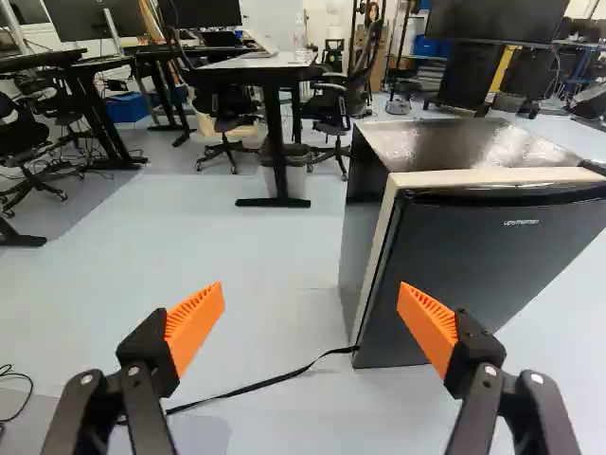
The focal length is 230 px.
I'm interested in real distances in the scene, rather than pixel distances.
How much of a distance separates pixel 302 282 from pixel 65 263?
1450mm

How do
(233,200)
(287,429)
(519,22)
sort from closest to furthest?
(287,429), (233,200), (519,22)

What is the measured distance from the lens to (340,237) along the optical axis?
1442 millimetres

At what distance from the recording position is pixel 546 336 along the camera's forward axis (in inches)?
38.42

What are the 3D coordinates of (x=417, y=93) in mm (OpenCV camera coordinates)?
(1946, -2670, 4177)

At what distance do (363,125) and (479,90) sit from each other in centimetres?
409.0

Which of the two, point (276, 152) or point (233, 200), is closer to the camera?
point (276, 152)

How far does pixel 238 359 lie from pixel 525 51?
5.168 m

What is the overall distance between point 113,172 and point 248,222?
175.6 centimetres

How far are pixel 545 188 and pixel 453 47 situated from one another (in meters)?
4.268

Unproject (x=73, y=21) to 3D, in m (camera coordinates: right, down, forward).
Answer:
(-1.618, -1.457, 1.407)

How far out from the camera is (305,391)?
0.840m

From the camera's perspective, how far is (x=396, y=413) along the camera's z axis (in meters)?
0.785

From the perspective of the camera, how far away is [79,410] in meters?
0.084

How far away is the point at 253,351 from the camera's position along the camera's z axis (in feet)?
3.094

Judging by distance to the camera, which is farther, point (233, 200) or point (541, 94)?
point (541, 94)

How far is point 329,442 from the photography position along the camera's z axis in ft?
2.400

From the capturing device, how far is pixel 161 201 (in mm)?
1790

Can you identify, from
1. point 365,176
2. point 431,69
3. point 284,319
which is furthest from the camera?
point 431,69

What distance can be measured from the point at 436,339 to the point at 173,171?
2.599 meters

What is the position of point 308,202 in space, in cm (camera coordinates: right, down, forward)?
(-3.2, -25.5, 167.2)

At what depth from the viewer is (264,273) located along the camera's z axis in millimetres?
1240

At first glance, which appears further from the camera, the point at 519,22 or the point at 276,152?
the point at 519,22
